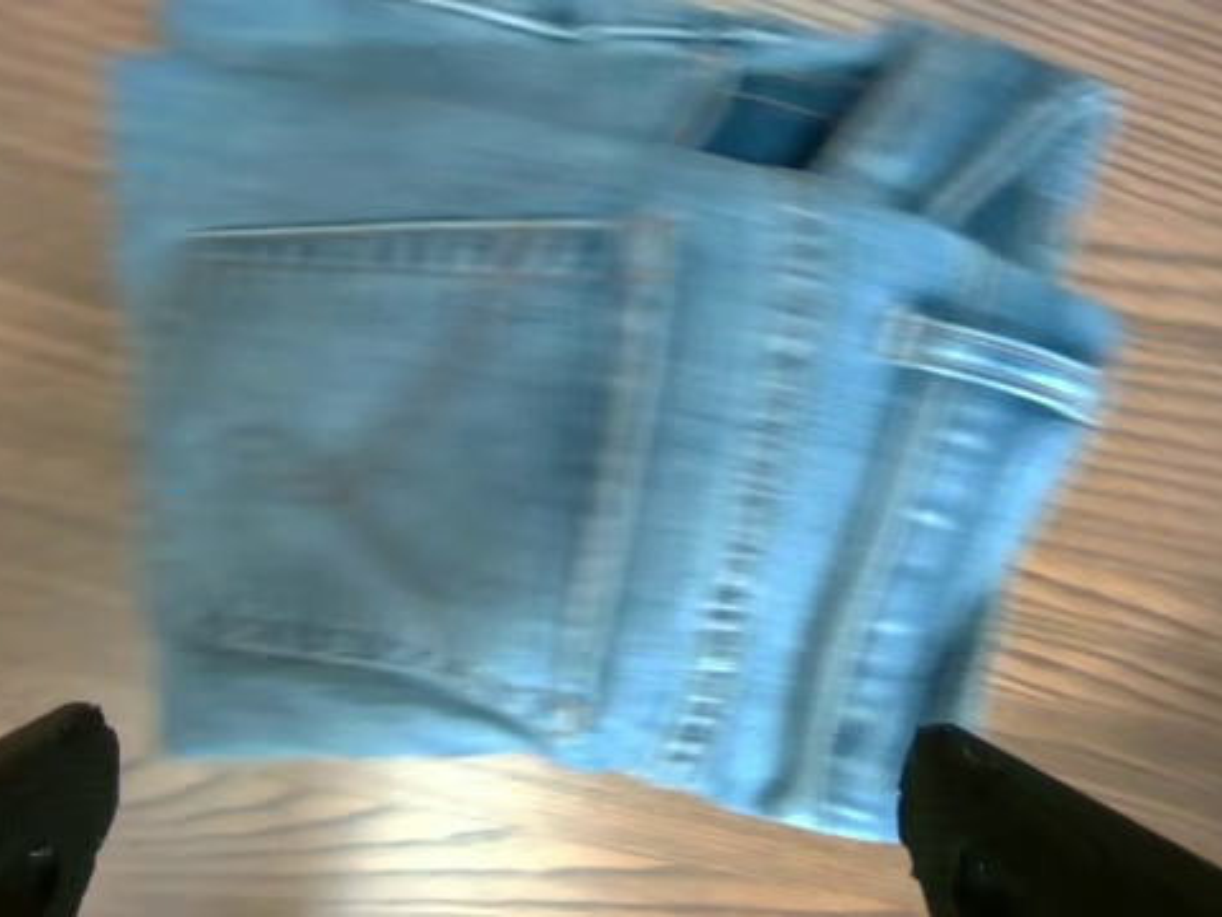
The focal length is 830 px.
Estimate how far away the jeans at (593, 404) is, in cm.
28.0
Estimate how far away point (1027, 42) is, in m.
0.247
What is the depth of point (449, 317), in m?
0.264
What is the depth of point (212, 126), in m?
0.244
